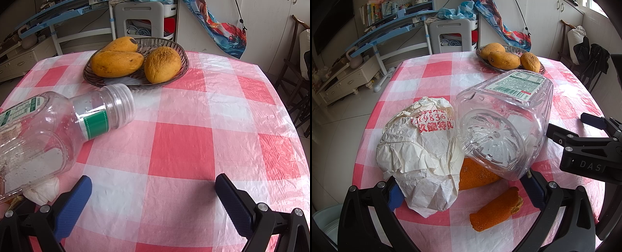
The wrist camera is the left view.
* **nearer item, the spot at (220, 159) vs the spot at (270, 119):** spot at (220, 159)
* **direct distance the round table at (182, 142)–the spot at (68, 205) (mm):** 92
* **dist the spot at (224, 112) to the spot at (270, 119) (mm):** 60
* **which farther the spot at (93, 212) vs the round table at (182, 142):** round table at (182, 142)
